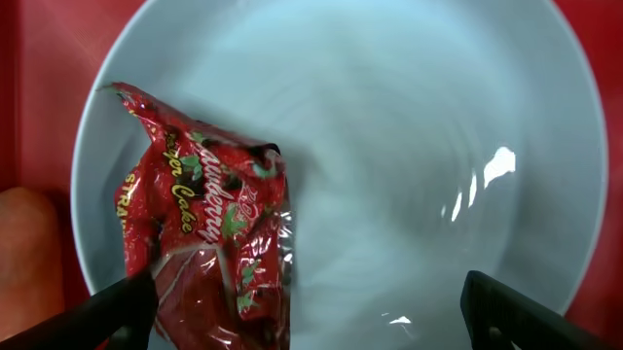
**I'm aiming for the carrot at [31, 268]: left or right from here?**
left

